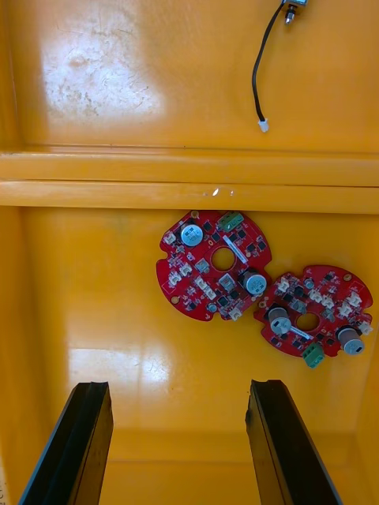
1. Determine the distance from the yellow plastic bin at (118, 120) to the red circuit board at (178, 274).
4.9 inches
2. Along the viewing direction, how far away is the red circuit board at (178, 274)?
9.7 inches
